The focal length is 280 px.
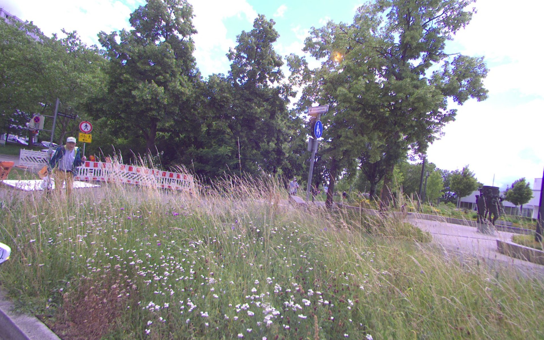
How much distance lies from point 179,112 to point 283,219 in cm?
1487

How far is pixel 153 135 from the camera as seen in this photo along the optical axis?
18470 mm

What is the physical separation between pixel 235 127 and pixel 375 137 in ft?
34.6

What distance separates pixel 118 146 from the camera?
20.3m

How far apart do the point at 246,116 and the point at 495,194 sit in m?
18.7

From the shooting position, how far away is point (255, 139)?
1913 cm

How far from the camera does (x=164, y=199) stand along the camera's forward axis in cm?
499

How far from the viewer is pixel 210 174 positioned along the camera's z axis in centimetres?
1778

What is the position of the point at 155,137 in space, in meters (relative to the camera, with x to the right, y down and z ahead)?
(-7.87, -2.59, 18.63)

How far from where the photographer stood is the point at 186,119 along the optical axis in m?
17.0

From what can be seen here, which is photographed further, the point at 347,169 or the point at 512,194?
the point at 512,194

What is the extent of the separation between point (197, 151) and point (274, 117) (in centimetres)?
608

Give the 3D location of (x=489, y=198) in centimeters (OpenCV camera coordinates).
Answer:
(1574, 148, 2034)

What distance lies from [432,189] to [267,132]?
34.8 m

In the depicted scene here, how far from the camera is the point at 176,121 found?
17.1 metres

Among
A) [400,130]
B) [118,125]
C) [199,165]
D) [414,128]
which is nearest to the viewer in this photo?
[400,130]

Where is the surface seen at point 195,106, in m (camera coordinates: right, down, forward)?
(-4.89, -4.34, 17.59)

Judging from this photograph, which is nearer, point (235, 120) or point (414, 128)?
point (414, 128)

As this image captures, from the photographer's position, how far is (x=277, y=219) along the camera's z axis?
527cm

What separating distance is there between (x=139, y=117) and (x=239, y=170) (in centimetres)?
655

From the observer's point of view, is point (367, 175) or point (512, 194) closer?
point (367, 175)

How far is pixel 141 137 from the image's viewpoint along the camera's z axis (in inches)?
898

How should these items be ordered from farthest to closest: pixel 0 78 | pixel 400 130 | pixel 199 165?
pixel 0 78 → pixel 199 165 → pixel 400 130
